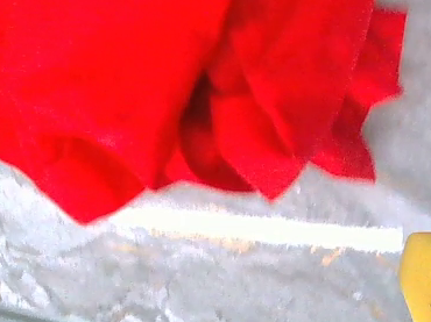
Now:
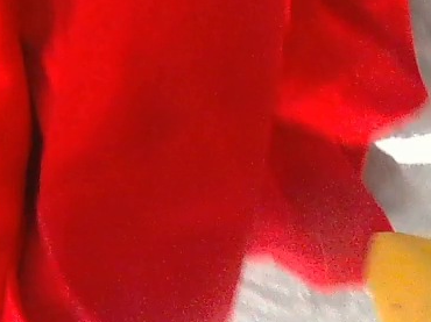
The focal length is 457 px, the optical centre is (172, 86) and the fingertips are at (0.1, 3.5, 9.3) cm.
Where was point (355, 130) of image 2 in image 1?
[370, 102]
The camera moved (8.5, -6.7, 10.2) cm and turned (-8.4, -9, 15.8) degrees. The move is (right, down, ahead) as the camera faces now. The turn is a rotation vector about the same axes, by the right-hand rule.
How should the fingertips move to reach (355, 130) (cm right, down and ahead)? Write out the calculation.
Same point in image 1: (370, 102)
Lens distortion: small
Corrected for the turn = (370, 102) rotated by (8.4, 9, -15.8) degrees = (452, -37)
Parallax in y = -37 − 130 = -167 px
Pixels from centre = -37 − 86 = -123 px
Depth = (focal length × move down − pixels from centre × move ahead) / parallax = (457 × (-6.7) − (-123) × 10.2) / (-167) = (-3061.9 − (-1254.6)) / (-167) = -1807.3 / (-167) = 10.8 cm
Right of the camera = (x − centre x) × depth / focal length = (355 − 172) × 10.8 / 457 = 4.3 cm
Down from the camera = (y − centre y) × depth / focal length = (130 − 86) × 10.8 / 457 = 1.0 cm
From the fingertips = (right, down, depth) − fingertips = (4.3, 1.0, 10.8) − (0.1, 3.5, 9.3) = (4.2, -2.5, 1.5) cm
Between the fingers? no
